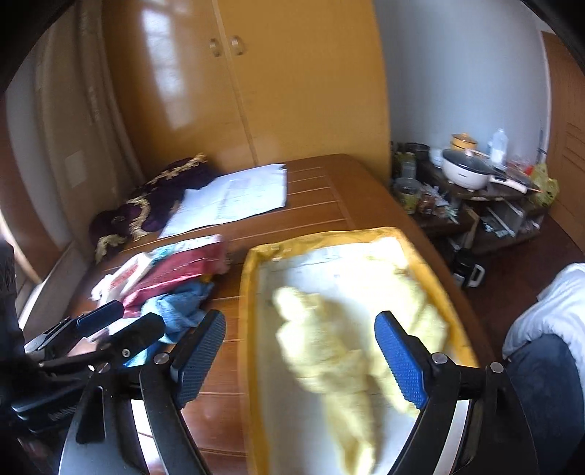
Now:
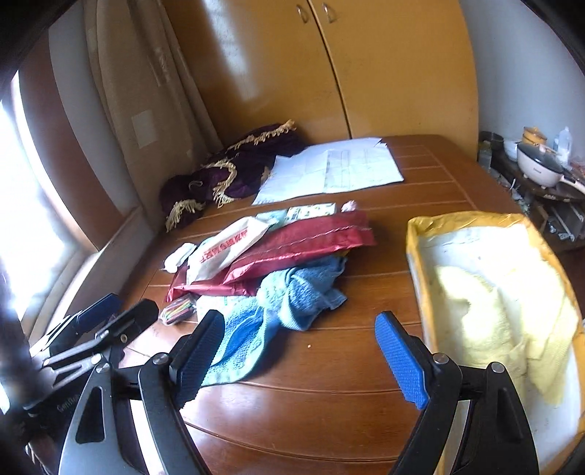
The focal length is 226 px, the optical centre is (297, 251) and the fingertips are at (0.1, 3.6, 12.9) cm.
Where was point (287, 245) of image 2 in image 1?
[159, 276]
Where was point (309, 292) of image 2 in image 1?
[172, 313]
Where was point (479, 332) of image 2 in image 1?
[294, 349]
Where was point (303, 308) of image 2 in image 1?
[169, 325]
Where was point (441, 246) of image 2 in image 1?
[295, 268]
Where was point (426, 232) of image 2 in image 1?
[273, 257]
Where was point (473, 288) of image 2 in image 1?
[295, 307]
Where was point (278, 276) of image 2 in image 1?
[152, 301]
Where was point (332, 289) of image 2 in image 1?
[196, 310]
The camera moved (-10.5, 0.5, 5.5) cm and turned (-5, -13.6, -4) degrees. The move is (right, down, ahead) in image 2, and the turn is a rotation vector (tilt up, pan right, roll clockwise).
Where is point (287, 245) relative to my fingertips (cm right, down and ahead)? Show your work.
Same point in image 1: (159, 276)
Lens distortion: too large to triangulate
Depth ~ 23.7 cm
Right of the camera = (x - centre x) * depth / focal length = (287 - 297) * 23.7 / 226 = -1.0 cm
Down from the camera = (y - centre y) * depth / focal length = (245 - 251) * 23.7 / 226 = -0.6 cm
From the fingertips = (right, down, depth) - fingertips = (-1.0, -0.6, 23.7) - (0.1, 3.6, 12.9) = (-1.1, -4.2, 10.8) cm
Between the fingers? no
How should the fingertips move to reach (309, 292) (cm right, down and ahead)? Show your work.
Same point in image 1: (172, 313)
Lens distortion: too large to triangulate
Depth ~ 20.6 cm
Right of the camera = (x - centre x) * depth / focal length = (309 - 297) * 20.6 / 226 = 1.1 cm
Down from the camera = (y - centre y) * depth / focal length = (292 - 251) * 20.6 / 226 = 3.7 cm
From the fingertips = (right, down, depth) - fingertips = (1.1, 3.7, 20.6) - (0.1, 3.6, 12.9) = (1.0, 0.1, 7.7) cm
Between the fingers? no
